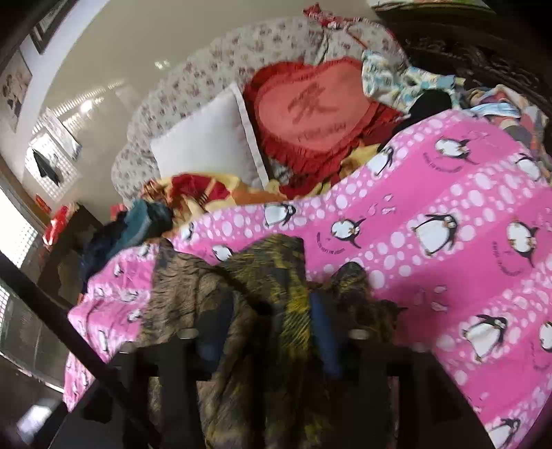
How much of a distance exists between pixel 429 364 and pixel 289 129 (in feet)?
1.811

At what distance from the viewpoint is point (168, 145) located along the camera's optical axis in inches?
24.04

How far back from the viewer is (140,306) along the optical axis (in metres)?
0.331

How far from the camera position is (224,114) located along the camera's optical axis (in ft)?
1.741

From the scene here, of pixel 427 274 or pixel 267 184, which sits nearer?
pixel 427 274

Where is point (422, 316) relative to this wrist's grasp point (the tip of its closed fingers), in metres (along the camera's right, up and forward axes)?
(0.140, -0.038, 0.023)

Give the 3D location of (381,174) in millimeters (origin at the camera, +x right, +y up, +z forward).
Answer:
(151, 88, 257)

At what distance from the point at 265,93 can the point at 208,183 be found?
31.6 centimetres

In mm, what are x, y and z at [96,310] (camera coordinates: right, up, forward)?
(-397, -164, 334)

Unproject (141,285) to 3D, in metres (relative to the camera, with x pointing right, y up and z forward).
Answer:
(-0.298, -0.109, 0.410)

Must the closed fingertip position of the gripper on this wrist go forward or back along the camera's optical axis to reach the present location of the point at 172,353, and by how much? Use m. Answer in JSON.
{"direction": "back", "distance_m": 0.065}

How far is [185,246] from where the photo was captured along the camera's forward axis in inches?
14.91

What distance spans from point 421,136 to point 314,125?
0.293 m

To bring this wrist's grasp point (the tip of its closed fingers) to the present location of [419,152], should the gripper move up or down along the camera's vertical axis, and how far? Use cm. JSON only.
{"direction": "up", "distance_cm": 14.5}

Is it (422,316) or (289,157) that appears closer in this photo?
(422,316)

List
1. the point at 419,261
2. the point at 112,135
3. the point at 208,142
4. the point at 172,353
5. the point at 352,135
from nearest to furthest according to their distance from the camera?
the point at 172,353 → the point at 419,261 → the point at 352,135 → the point at 208,142 → the point at 112,135

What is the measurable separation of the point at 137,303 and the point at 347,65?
2.416 ft

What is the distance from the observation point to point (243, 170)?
1.883ft

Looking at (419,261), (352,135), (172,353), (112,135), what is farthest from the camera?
(112,135)

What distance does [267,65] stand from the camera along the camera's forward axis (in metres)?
0.484

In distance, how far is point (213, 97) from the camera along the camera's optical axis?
564 millimetres

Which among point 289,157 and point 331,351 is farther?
point 289,157

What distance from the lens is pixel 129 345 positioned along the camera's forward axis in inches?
2.58

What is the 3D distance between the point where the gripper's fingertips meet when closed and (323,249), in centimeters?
17.1

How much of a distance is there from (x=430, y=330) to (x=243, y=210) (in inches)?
12.15

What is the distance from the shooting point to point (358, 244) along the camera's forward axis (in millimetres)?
255

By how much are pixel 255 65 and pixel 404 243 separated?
0.638 m
